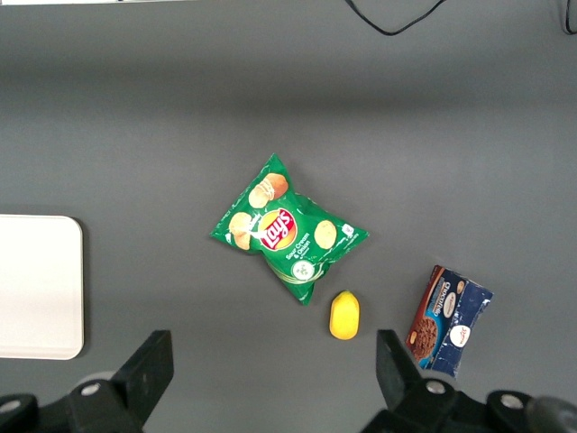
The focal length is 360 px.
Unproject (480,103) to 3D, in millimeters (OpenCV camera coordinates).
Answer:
(305, -180, 587)

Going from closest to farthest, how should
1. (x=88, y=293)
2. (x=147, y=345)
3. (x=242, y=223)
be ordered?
(x=147, y=345) < (x=242, y=223) < (x=88, y=293)

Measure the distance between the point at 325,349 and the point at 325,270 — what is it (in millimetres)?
154

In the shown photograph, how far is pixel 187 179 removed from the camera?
586 millimetres

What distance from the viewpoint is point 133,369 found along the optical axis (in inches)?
4.42

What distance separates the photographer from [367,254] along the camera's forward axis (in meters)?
0.606

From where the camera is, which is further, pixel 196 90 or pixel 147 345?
pixel 196 90

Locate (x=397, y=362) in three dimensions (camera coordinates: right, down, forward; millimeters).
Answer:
(34, 49, 117)

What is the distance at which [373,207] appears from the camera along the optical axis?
597 millimetres

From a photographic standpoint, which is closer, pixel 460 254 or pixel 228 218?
pixel 228 218

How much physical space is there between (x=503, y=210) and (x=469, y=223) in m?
0.061

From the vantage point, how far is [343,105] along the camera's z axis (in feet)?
1.908

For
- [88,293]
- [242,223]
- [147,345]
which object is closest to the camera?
[147,345]

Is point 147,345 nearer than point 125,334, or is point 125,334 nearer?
point 147,345

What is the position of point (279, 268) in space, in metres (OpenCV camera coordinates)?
(-0.022, 0.086, 0.563)

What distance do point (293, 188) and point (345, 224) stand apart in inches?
4.07

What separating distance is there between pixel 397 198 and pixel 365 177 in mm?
64

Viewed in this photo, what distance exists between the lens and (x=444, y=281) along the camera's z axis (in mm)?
566

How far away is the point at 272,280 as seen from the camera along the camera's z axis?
60.5 centimetres

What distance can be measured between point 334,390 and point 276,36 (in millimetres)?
600

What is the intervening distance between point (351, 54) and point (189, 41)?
25.7 cm

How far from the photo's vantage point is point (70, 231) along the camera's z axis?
583mm

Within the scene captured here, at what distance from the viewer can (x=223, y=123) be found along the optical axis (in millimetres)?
581
